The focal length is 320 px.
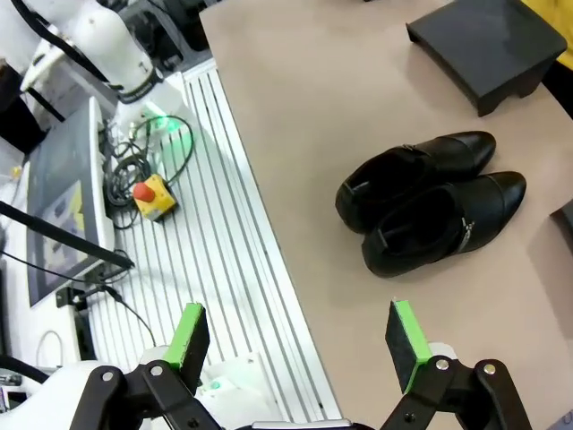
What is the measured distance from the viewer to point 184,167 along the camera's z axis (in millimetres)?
761

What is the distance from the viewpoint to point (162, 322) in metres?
0.64

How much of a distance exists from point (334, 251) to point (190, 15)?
1.93 m

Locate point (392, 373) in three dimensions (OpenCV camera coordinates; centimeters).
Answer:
(13.8, 19.9, 38.1)

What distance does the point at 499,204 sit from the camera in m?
0.37

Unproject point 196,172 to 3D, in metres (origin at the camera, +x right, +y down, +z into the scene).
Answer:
(-0.216, -0.116, 0.747)

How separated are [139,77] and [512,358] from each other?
930 mm

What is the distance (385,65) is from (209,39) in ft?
1.46

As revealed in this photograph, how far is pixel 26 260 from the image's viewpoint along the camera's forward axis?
76.1 centimetres

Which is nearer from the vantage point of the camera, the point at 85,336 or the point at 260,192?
the point at 260,192

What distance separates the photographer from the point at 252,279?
0.62m

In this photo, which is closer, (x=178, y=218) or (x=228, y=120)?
(x=178, y=218)

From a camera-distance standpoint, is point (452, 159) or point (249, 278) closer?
point (452, 159)

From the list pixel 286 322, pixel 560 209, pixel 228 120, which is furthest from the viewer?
pixel 228 120

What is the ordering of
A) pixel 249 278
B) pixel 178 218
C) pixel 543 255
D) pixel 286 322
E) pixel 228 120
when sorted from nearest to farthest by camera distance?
1. pixel 543 255
2. pixel 286 322
3. pixel 249 278
4. pixel 178 218
5. pixel 228 120

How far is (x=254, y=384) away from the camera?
530 millimetres

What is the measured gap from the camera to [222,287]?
0.63 metres

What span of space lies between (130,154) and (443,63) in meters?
0.77

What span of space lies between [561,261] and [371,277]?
0.994 ft

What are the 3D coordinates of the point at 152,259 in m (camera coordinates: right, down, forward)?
(-0.308, 0.087, 0.696)

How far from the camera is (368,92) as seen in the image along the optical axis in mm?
539

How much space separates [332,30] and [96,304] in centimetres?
84.7

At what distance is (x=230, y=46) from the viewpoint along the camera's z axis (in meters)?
0.68
